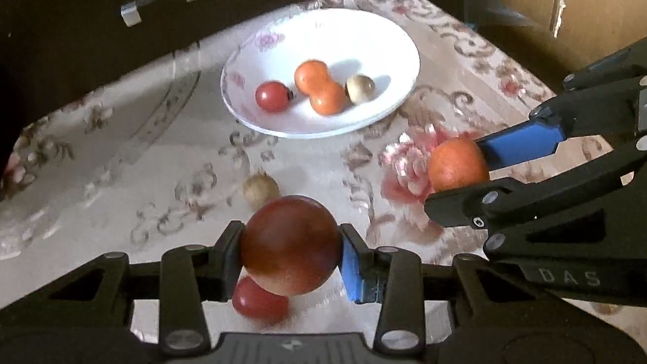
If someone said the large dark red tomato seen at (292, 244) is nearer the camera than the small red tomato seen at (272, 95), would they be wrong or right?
Right

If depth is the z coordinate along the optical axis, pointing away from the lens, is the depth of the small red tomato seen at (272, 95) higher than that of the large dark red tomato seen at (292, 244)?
Yes

